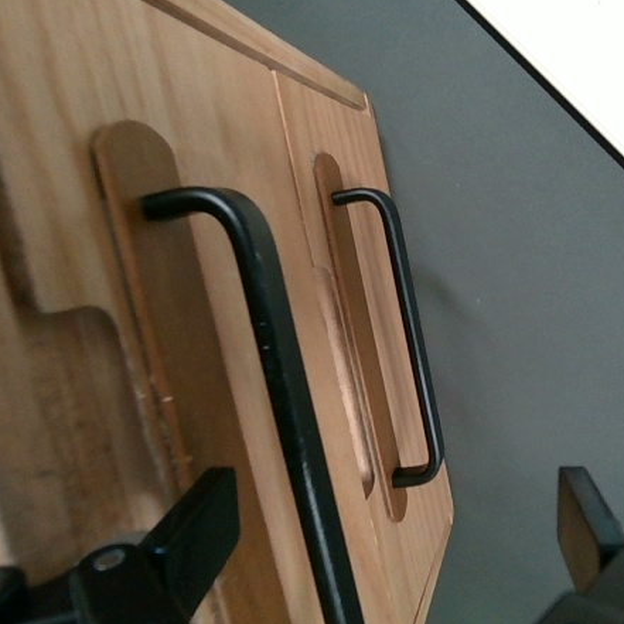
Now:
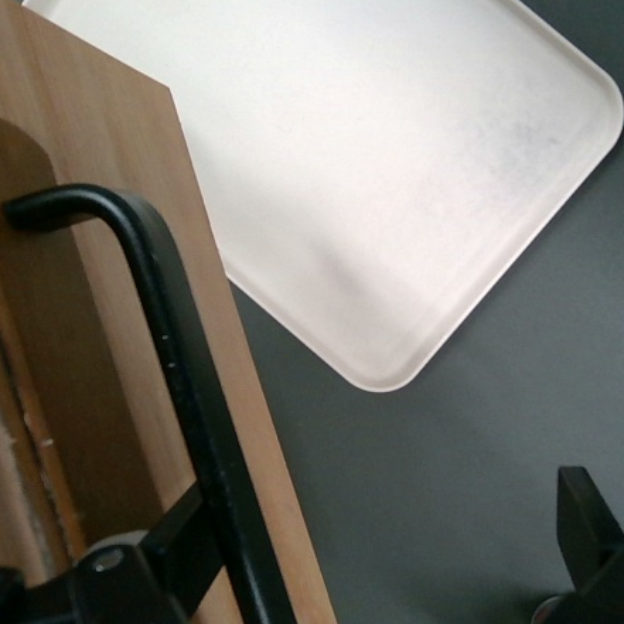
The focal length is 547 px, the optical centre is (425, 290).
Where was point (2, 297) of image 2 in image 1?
moved
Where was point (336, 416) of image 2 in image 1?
out of view
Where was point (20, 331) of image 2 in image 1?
moved
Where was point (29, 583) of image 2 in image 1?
on the gripper
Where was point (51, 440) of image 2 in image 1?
moved
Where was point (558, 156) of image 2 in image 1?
out of view
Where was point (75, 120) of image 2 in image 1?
out of view
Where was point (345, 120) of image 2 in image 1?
out of view
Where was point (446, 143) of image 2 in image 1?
out of view
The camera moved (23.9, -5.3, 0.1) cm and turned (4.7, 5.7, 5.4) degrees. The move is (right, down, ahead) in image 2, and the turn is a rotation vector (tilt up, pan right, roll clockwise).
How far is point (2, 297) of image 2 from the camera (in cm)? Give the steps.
Same point in image 1: it moved, so can't triangulate
Depth ≈ 12.4 cm
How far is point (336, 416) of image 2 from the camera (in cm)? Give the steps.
Same point in image 1: out of view, so can't triangulate
Depth ≈ 40.1 cm
